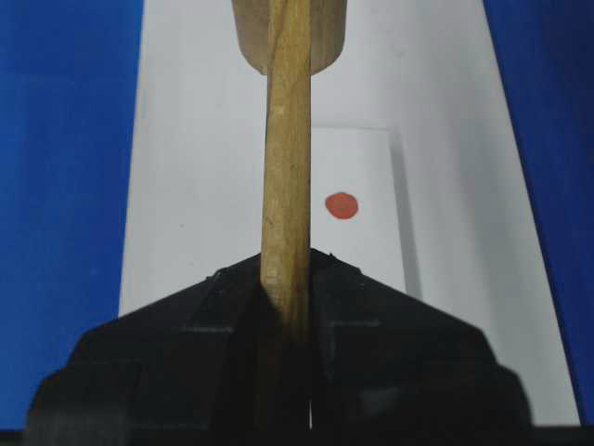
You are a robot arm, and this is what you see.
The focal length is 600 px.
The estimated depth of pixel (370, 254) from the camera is 11.7 in.
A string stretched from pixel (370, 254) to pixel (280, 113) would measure 7.1 in.
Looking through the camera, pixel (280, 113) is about 5.0 in away.
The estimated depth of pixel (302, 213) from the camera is 4.8 in.
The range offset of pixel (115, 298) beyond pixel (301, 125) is 6.8 in.
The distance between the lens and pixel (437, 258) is 12.5 in.
